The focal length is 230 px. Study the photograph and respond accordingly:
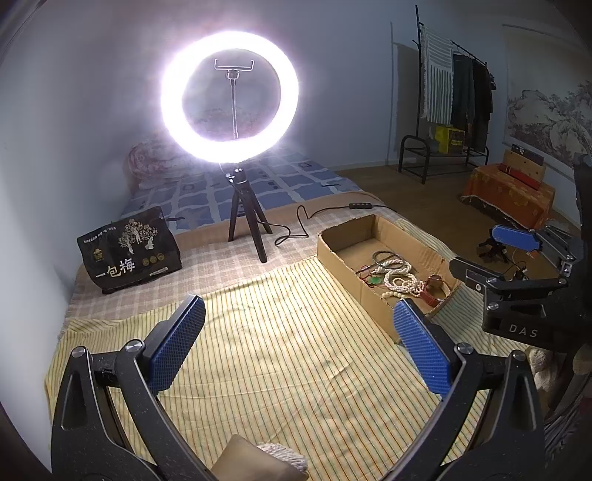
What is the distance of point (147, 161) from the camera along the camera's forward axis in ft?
2.989

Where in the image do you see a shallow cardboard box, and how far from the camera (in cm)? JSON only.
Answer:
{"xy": [353, 275], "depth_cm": 35.0}

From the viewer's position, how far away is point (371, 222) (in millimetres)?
506

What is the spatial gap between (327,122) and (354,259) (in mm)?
1578

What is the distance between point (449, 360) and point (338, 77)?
1.976 metres

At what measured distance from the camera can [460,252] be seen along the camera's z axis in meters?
0.958

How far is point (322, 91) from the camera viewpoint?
1.538 metres

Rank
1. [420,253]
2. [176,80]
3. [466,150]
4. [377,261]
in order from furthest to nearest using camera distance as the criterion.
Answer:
[466,150] → [377,261] → [420,253] → [176,80]

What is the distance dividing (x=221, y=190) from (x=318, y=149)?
3.831ft

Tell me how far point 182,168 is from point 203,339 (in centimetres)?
96.1

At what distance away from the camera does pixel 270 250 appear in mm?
514

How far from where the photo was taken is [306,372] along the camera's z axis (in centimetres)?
27.4

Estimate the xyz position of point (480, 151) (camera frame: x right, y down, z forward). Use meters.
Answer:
(2.084, -0.933, 1.830)

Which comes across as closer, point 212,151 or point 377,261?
point 212,151

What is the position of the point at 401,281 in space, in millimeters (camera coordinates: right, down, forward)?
(202, 91, 402)

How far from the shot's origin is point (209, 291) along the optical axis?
1.336ft

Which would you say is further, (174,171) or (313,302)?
(174,171)

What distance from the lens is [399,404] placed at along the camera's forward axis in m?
0.215
